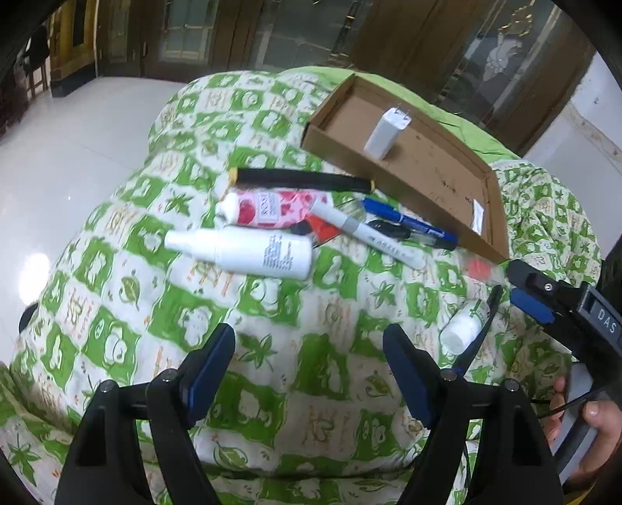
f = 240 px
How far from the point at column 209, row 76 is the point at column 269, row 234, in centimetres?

29.6 cm

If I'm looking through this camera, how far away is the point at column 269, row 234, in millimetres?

154 mm

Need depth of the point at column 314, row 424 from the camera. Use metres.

0.118 m

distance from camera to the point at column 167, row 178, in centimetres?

17.5 cm

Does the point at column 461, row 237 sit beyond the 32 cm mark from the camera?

no

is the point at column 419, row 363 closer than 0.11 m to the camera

yes

